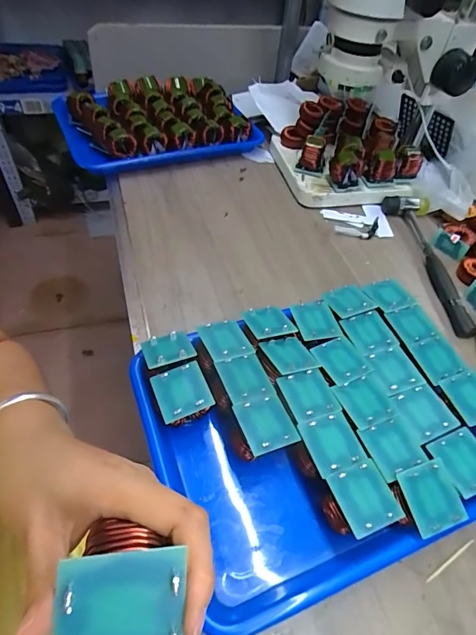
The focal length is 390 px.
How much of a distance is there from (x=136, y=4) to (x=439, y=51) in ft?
3.292

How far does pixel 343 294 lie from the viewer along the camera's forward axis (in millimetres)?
445

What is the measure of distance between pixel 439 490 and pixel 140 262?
1.346 ft

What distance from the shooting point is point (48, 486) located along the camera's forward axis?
6.89 inches

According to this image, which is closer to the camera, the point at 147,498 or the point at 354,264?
the point at 147,498

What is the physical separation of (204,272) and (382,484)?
1.053 ft

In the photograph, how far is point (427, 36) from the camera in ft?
1.740

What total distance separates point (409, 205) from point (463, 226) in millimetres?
87

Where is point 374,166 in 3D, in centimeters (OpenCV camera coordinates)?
(22.2, -24.6, 63.5)

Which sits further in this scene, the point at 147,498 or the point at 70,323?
the point at 70,323

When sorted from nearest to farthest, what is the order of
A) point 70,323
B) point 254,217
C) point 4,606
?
point 4,606 < point 254,217 < point 70,323

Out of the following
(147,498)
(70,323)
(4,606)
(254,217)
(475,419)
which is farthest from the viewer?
(70,323)

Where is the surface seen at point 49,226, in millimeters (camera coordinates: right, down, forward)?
(-827, -399, 1711)

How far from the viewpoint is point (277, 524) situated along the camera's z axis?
12.71 inches

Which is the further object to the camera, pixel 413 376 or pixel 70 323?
pixel 70 323

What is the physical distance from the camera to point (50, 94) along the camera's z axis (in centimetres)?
139.5

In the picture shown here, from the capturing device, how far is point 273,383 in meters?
0.365

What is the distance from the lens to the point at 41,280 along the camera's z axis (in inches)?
61.97

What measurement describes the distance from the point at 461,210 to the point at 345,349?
36.3 cm

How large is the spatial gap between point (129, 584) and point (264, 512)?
20.3cm

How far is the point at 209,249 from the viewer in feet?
1.795

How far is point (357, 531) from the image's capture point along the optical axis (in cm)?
28.5

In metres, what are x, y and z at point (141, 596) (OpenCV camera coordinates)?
(-0.036, 0.105, 0.147)
